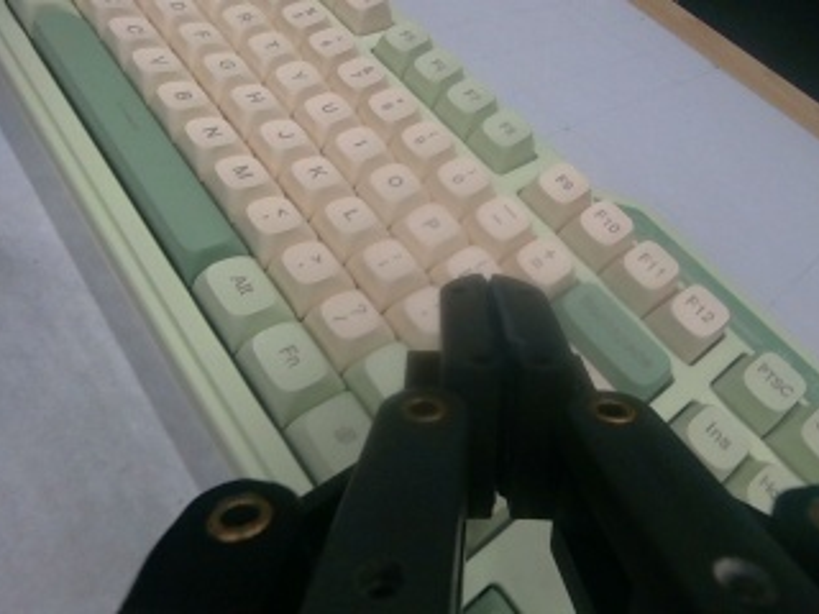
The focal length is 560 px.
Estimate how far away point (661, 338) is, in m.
0.159
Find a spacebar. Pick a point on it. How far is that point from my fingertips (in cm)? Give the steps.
Where the fingertips would meet: pixel (485, 339), depth ≈ 11.2 cm
Spacebar: pixel (185, 218), depth ≈ 14.7 cm
Forward = object depth − fingertip depth = 14.7 − 11.2 = 3.5 cm
Right of the fingertips ≈ -7.7 cm
Down from the fingertips ≈ -3.0 cm
Distance = √(forward² + right² + down²) = √(3.5² + (-7.7)² + (-3.0)²) = 9.0 cm
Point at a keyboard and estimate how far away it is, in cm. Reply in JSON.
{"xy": [305, 172], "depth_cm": 16.4}
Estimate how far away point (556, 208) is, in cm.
17.5
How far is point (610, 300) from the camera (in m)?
0.156
